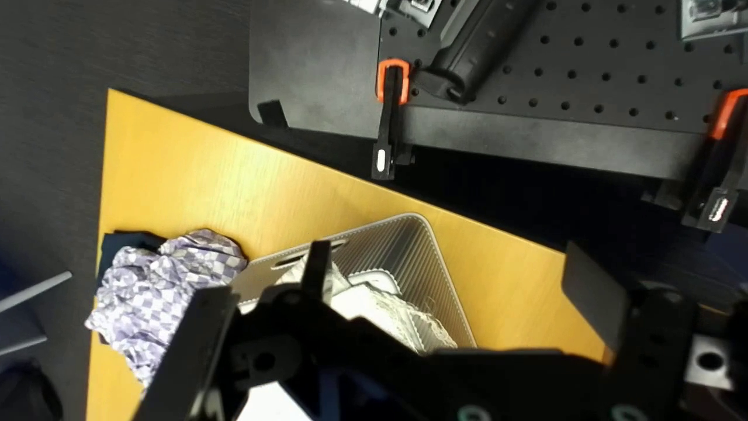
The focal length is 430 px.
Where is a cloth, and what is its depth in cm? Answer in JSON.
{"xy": [152, 281], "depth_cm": 57.9}
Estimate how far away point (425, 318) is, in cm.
40.0
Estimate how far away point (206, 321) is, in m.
0.10
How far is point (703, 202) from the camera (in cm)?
30.9
